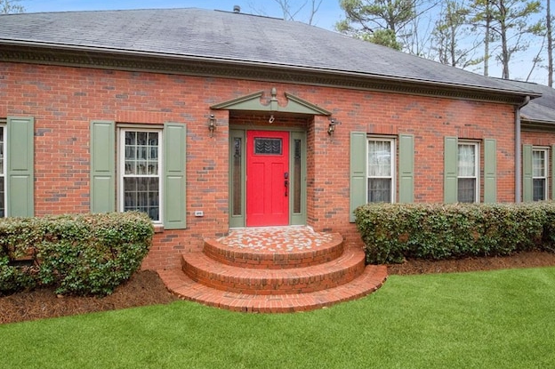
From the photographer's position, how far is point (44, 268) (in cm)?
385

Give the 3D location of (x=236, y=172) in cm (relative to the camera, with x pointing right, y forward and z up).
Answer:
(-85, 640, 24)

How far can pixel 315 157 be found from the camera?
6.21m

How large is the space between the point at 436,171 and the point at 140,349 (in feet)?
21.6

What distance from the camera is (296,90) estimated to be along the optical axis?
20.0 feet

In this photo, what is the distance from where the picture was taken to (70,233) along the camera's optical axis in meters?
3.90

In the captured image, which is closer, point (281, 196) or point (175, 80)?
point (175, 80)

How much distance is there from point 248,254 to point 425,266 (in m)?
3.18

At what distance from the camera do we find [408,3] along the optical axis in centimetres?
1662

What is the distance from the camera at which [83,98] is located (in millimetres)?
5154

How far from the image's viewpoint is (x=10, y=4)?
12552 mm

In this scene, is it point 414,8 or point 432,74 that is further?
point 414,8

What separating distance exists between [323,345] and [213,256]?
8.42 ft

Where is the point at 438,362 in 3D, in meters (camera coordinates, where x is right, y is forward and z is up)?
(1.45, 2.78, -1.60)

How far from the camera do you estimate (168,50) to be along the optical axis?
5.38m

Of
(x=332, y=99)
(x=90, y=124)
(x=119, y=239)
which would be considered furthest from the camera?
(x=332, y=99)

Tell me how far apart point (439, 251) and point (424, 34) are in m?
16.2

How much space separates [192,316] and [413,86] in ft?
20.2

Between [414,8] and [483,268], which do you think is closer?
[483,268]

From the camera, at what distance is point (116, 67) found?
5246 mm

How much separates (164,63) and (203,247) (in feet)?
10.8

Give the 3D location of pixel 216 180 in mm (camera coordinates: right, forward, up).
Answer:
(-1122, 5707, 66)

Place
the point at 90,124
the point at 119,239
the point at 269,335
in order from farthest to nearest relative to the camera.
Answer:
the point at 90,124, the point at 119,239, the point at 269,335
